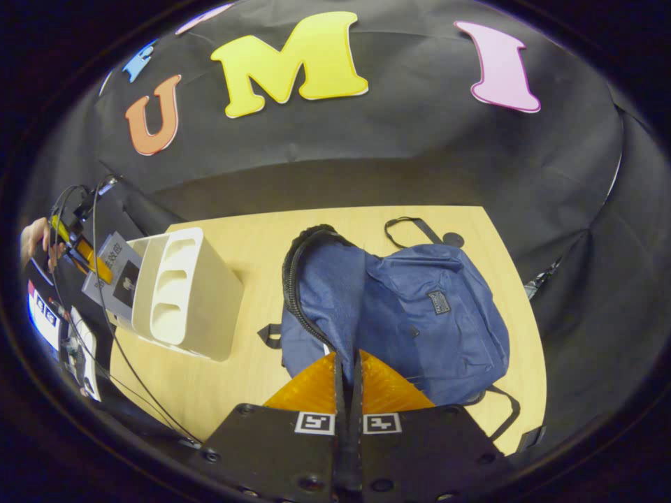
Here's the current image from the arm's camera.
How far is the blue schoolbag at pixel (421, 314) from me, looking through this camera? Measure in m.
roughly 0.331 meters
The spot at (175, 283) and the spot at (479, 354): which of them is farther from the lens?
the spot at (175, 283)
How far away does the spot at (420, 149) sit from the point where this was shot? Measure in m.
roughly 0.410 meters
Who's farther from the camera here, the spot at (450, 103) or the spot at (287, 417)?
the spot at (450, 103)
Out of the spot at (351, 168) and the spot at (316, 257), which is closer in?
the spot at (316, 257)
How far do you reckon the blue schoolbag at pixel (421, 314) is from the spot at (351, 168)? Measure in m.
roughly 0.378 meters
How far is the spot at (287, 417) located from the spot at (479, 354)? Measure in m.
roughly 0.317 meters
